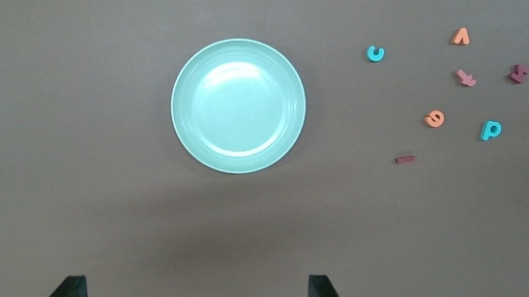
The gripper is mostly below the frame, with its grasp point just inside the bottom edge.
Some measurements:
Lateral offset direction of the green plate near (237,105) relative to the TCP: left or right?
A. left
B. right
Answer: B
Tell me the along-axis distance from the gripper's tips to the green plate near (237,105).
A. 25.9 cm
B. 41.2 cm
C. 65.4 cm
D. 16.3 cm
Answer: B
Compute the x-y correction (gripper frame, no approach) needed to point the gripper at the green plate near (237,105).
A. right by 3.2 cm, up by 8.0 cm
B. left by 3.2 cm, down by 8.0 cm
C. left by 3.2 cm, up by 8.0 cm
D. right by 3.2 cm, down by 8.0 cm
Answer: A
